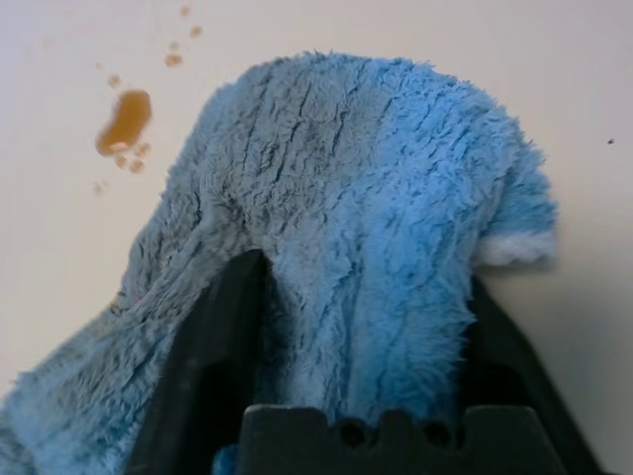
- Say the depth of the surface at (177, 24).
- 17.2 centimetres
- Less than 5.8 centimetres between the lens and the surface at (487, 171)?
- nope
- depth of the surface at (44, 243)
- 14.8 centimetres
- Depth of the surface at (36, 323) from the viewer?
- 13.6 centimetres
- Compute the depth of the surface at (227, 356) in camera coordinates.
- 7.6 centimetres
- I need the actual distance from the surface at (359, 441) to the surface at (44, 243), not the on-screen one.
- 14.3 centimetres
